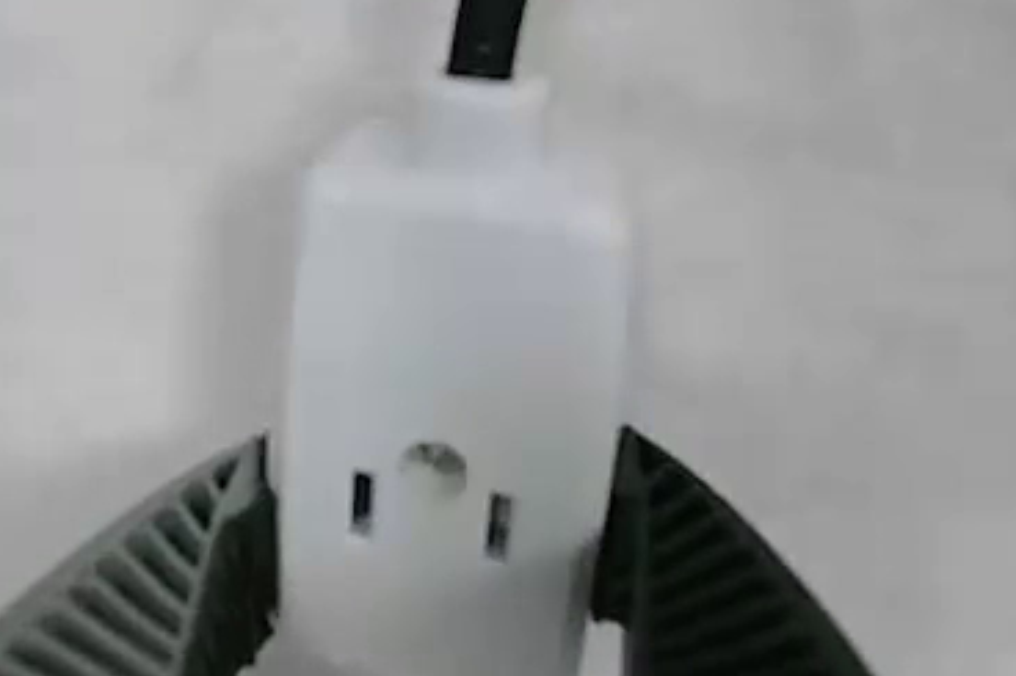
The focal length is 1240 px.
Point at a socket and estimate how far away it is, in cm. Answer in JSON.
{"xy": [440, 398], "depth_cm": 10.9}
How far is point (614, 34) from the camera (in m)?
0.113
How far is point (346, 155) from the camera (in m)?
0.109
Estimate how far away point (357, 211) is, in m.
0.105
